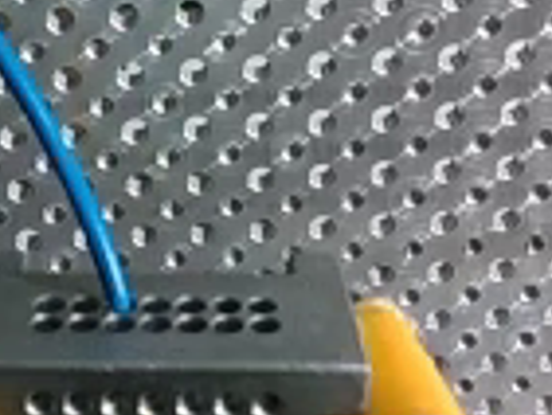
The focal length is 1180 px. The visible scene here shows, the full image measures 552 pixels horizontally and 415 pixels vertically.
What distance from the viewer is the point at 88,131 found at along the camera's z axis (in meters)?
0.376

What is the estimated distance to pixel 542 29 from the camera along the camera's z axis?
14.49 inches

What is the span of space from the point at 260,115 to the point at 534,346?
0.133 meters

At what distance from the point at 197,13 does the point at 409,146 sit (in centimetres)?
8.2

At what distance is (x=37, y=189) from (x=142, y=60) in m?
0.059

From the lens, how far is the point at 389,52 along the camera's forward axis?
0.369 m

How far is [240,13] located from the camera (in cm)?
35.9

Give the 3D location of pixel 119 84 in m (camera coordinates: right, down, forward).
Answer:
(-0.049, -0.039, 0.369)

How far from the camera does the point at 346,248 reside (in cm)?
40.8

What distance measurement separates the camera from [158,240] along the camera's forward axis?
399 millimetres

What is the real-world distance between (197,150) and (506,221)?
0.351ft

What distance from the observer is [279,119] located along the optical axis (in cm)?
37.8

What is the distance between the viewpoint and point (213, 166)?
386 mm

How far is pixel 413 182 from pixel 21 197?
0.130m

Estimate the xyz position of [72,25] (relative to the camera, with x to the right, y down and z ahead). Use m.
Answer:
(-0.062, -0.056, 0.357)

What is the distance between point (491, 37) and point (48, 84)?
5.41 inches

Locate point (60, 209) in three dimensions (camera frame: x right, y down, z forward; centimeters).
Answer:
(-7.3, 0.1, 39.5)

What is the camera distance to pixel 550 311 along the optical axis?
42.5cm
